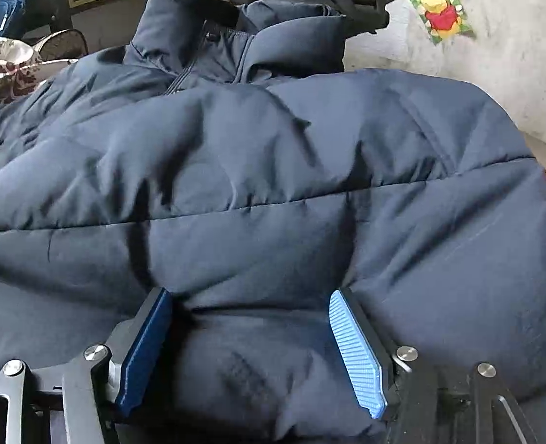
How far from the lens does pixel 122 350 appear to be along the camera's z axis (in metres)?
0.072

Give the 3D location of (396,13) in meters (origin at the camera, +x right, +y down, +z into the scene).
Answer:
(0.709, -1.137, 1.255)

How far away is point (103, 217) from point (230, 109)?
8.0 centimetres

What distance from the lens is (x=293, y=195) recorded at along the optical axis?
0.122 meters

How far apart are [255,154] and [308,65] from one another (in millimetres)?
205

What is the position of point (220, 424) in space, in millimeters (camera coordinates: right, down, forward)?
(-16, 68, 82)

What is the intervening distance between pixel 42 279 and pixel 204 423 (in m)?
0.089

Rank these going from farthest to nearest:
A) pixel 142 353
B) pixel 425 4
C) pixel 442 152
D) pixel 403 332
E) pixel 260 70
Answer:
1. pixel 425 4
2. pixel 260 70
3. pixel 442 152
4. pixel 403 332
5. pixel 142 353

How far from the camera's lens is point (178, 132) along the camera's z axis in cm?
13.1

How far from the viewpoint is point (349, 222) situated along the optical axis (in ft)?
0.403

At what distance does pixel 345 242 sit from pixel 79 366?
0.347 ft

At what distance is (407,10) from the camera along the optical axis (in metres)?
1.221

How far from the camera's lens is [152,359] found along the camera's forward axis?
8.4cm

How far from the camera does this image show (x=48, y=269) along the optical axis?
0.100m

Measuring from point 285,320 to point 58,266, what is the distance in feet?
0.322

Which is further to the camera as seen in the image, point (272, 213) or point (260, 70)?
point (260, 70)

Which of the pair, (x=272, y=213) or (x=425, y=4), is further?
(x=425, y=4)

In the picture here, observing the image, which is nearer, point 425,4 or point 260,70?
point 260,70

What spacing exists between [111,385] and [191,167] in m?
0.095

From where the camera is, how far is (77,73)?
0.265m

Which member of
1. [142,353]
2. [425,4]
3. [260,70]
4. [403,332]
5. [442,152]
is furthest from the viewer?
[425,4]

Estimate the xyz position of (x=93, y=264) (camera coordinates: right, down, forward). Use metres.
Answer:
(-0.073, 0.018, 0.105)

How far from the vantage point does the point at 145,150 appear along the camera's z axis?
0.123 meters
